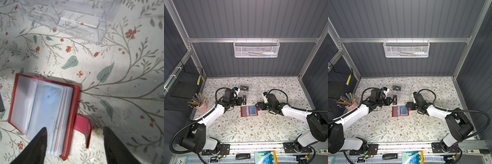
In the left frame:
To line up with the bluish credit card near (x=47, y=102), the gripper must shift left.
Along the gripper's pointing direction, the bluish credit card near (x=47, y=102) lies ahead of the fingertips by 6 cm.
